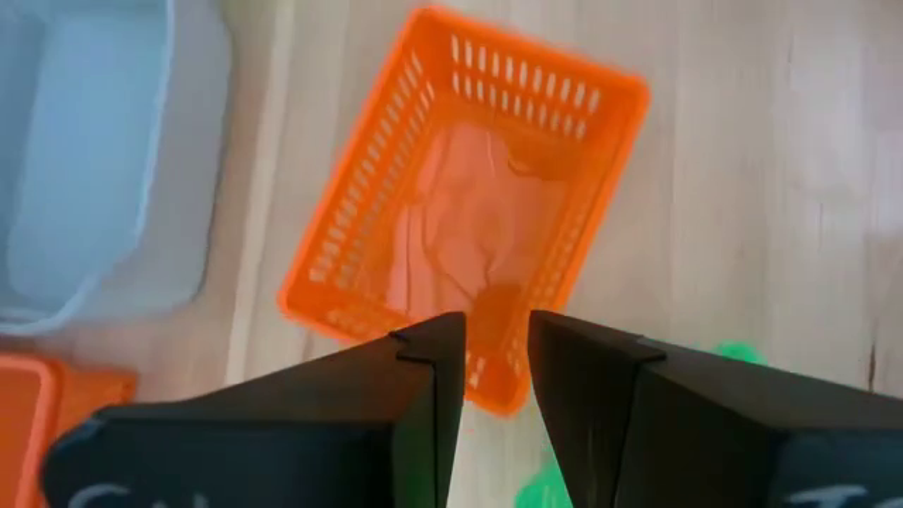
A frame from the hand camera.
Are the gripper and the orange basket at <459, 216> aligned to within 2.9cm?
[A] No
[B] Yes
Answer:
[B] Yes
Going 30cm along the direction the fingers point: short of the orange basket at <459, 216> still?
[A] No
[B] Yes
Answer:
[A] No
